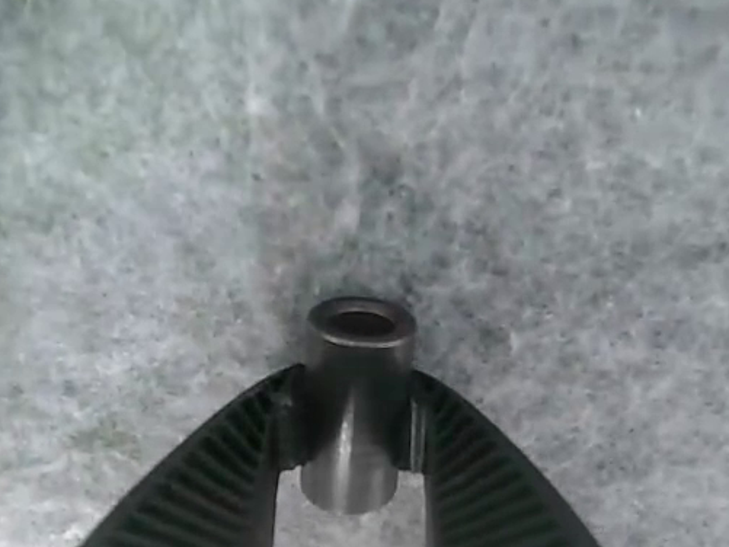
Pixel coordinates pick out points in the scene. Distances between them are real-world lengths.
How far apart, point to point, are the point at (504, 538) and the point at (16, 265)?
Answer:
9.8 centimetres
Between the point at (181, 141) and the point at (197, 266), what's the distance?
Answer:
2.3 centimetres
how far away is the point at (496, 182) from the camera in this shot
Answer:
11.2 centimetres
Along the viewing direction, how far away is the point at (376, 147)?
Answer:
11.1 centimetres
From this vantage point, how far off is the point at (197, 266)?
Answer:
12.2 centimetres
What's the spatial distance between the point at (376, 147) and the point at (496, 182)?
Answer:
2.1 centimetres
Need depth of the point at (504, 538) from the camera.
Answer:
8.7 centimetres
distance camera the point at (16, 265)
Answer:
12.4 centimetres
